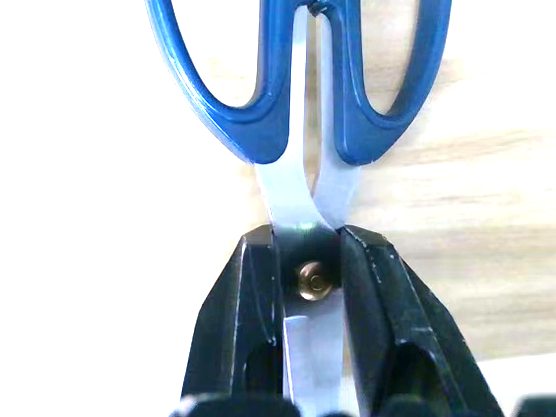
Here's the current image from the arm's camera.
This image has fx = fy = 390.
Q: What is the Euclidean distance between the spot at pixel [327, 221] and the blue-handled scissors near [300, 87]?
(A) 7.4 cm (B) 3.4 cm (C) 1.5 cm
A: B
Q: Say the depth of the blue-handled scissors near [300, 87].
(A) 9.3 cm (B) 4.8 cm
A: A
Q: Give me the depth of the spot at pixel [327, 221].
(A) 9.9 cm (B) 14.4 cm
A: A
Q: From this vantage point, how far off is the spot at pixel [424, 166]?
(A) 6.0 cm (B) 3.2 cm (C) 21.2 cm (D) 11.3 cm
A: D
